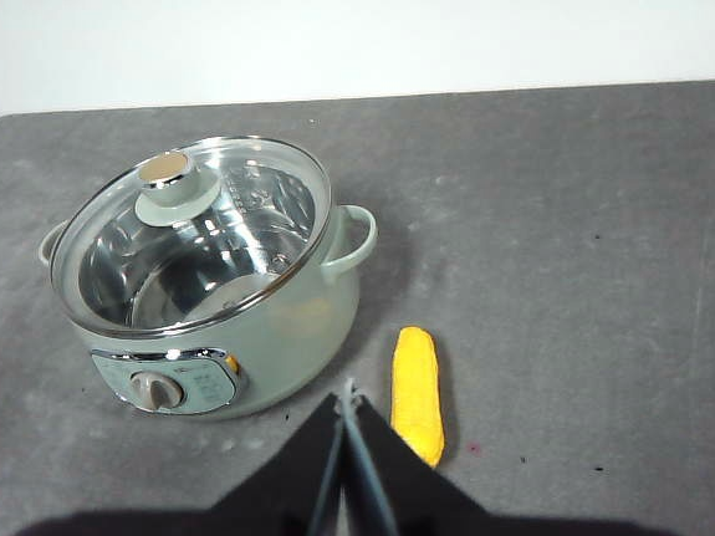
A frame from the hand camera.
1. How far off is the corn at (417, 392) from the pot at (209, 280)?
25.0cm
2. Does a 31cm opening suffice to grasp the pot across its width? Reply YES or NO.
YES
